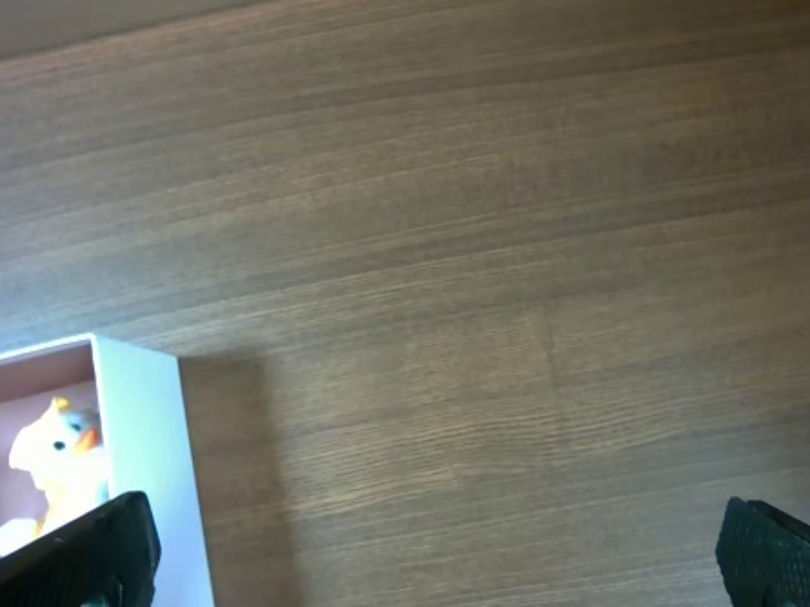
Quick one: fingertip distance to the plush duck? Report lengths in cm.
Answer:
33.7 centimetres.
